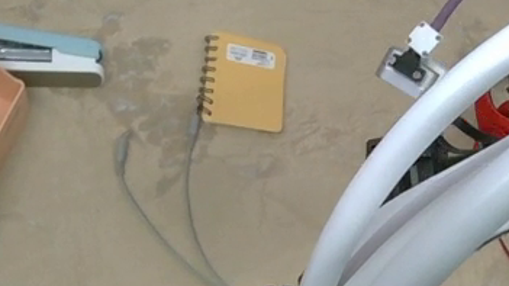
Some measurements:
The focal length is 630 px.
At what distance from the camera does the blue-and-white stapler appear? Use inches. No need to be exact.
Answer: 22 in
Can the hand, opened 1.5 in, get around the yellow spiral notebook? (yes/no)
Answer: no
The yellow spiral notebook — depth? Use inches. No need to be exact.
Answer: 25 in
